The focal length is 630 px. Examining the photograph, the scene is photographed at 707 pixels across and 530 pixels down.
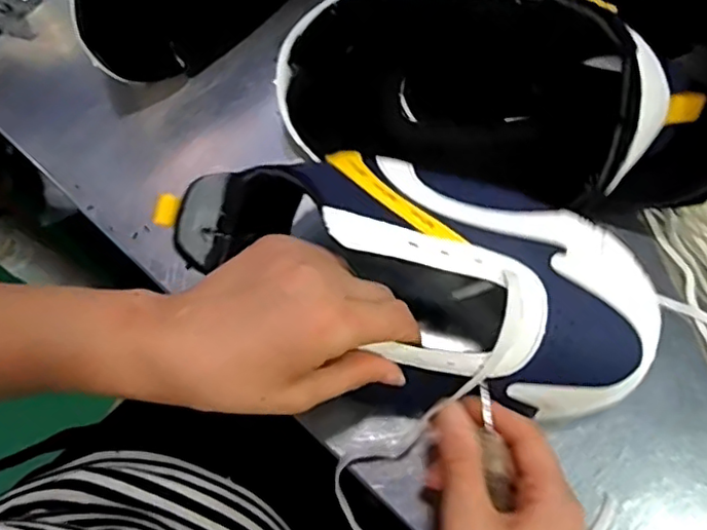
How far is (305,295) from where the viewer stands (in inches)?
10.95

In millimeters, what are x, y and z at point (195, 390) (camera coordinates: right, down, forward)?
(-71, 56, 284)

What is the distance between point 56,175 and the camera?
449mm

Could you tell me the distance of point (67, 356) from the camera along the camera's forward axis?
285 millimetres

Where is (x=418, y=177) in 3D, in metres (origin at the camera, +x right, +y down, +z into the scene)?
(0.038, -0.051, 0.367)

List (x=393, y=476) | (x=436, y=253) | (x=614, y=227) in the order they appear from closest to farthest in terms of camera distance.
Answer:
(x=436, y=253)
(x=393, y=476)
(x=614, y=227)

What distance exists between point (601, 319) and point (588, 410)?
0.063 metres

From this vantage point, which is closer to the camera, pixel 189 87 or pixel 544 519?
pixel 544 519

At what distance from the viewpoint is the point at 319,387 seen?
300 mm

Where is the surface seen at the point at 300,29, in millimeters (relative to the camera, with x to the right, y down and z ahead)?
(-35, -158, 425)

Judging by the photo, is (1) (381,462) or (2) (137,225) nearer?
(1) (381,462)

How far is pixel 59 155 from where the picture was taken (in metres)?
0.454

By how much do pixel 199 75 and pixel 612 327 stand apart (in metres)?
0.335

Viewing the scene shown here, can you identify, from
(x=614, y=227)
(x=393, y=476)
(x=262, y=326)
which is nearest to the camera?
(x=262, y=326)

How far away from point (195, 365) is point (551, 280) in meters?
0.179

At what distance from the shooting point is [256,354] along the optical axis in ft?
0.916

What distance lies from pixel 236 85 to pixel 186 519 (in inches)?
11.91

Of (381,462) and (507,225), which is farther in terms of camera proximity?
(381,462)

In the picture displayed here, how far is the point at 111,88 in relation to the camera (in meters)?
0.466

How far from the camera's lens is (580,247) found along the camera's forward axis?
33.7 cm

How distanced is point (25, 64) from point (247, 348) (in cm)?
35.1

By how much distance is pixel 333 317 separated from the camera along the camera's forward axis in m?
0.277

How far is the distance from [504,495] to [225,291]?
170mm
